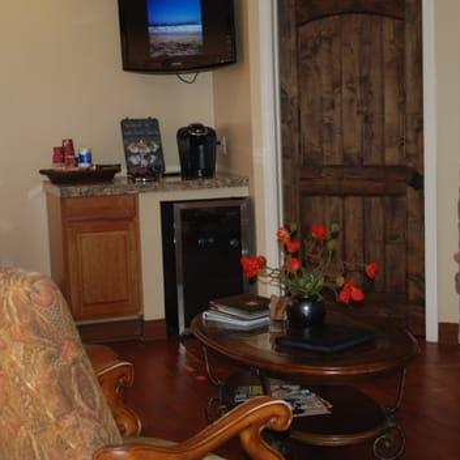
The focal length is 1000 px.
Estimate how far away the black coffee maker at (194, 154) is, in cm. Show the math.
Edges: (197, 123), (197, 179)
Actual span ≈ 34.9 cm
Apparent span = 179 − 123 = 56 px
Depth = focal length × actual span / apparent span = 1000 × 34.9 / 56 = 623.2 cm
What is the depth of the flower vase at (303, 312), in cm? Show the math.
Edges: (286, 312), (325, 312)
Actual span ≈ 15.2 cm
Apparent span = 325 − 286 = 39 px
Depth = focal length × actual span / apparent span = 1000 × 15.2 / 39 = 389.7 cm
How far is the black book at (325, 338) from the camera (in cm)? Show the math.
Edges: (279, 348), (371, 329)
Actual span ≈ 34.8 cm
Apparent span = √((371 − 279)² + (348 − 329)²) = 94 px
Depth = focal length × actual span / apparent span = 1000 × 34.8 / 94 = 370.2 cm
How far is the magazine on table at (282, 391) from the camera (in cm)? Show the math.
Edges: (234, 389), (331, 407)
Actual span ≈ 38.8 cm
Apparent span = √((331 − 234)² + (407 − 389)²) = 99 px
Depth = focal length × actual span / apparent span = 1000 × 38.8 / 99 = 391.9 cm
